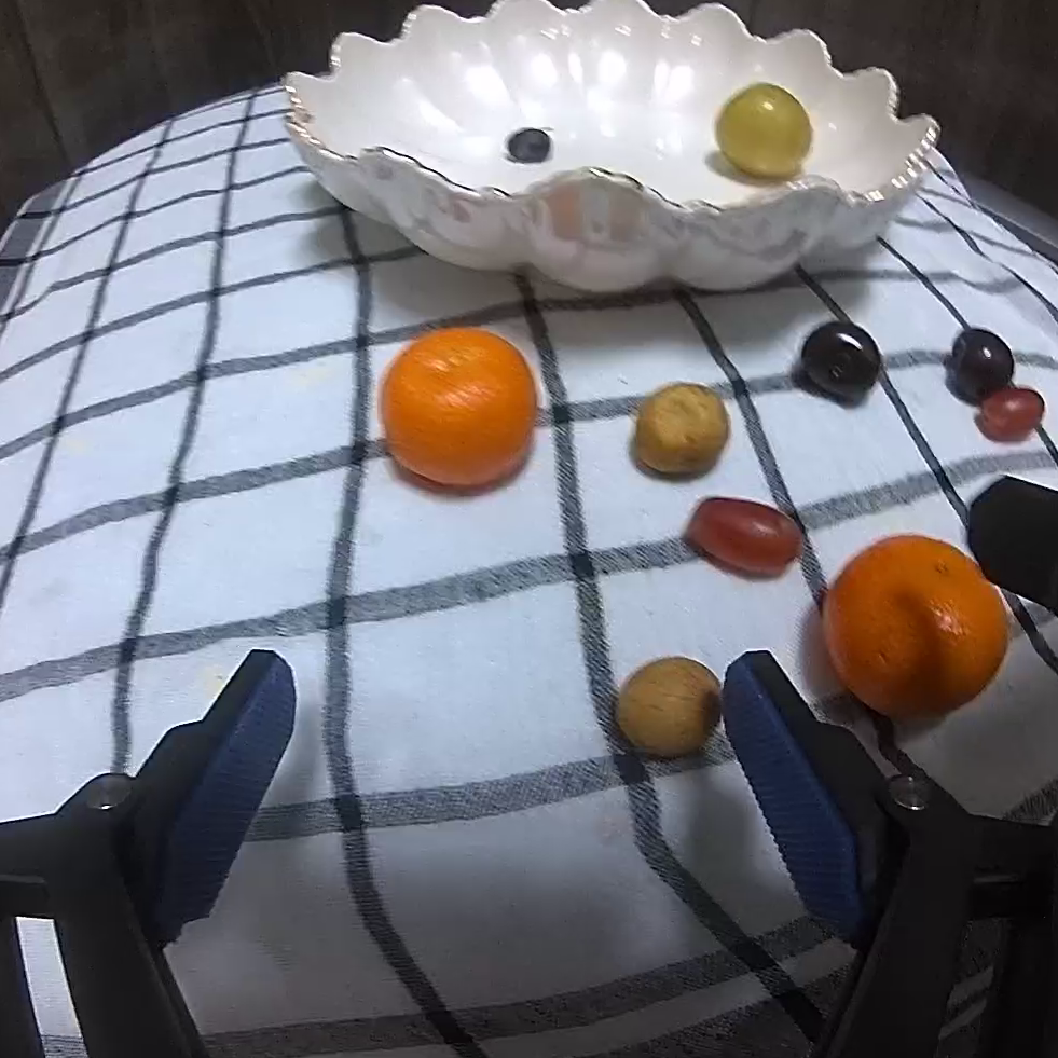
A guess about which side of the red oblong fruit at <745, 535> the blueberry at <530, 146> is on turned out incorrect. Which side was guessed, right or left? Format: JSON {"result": "right"}
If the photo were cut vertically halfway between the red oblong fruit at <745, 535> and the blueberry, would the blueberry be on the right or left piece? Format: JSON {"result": "left"}
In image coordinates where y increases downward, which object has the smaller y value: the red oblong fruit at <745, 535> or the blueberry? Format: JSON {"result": "the blueberry"}
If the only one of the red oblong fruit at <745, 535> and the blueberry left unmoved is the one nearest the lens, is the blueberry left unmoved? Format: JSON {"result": "no"}
